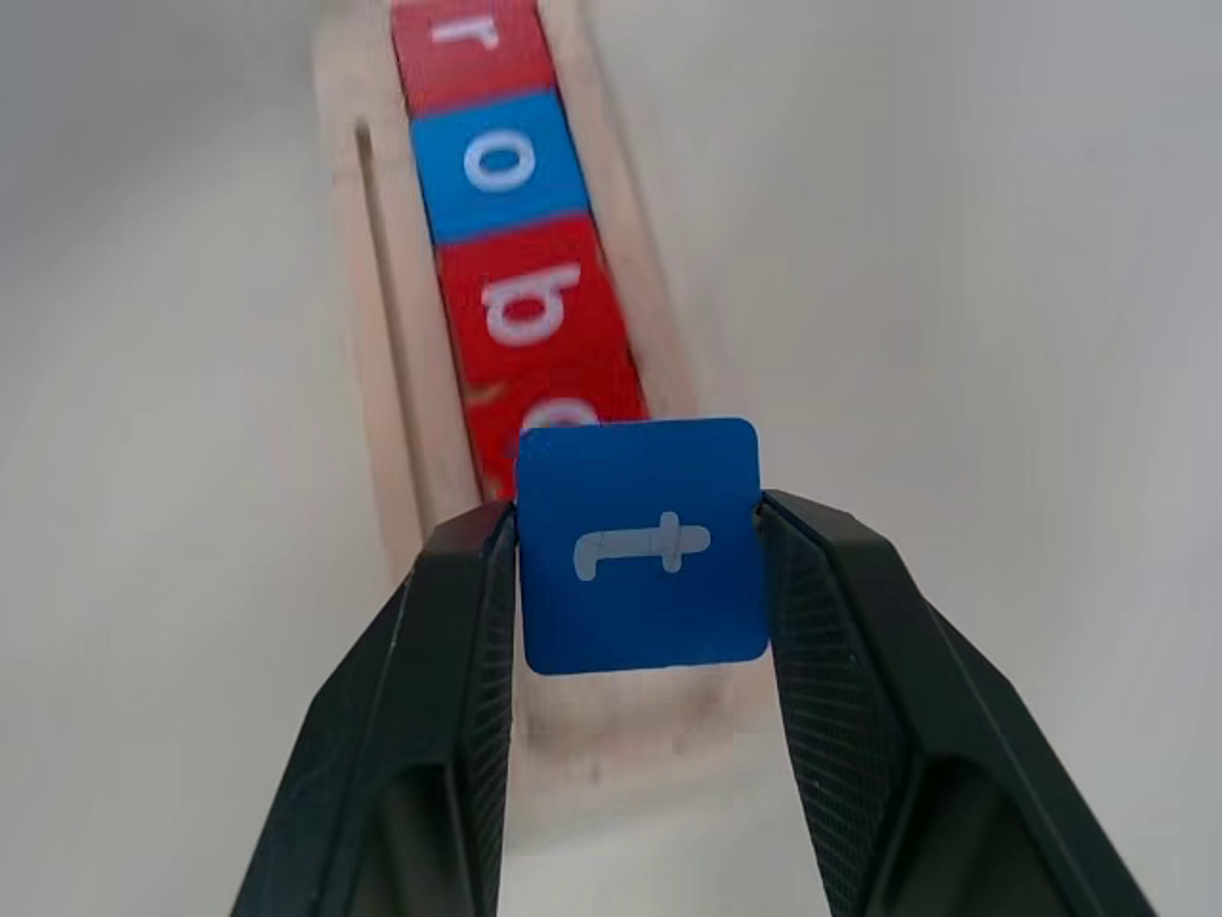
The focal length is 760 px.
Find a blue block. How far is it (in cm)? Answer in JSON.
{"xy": [520, 191], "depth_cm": 15.5}
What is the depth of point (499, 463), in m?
0.139
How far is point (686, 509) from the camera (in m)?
0.098
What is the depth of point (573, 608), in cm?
9.6
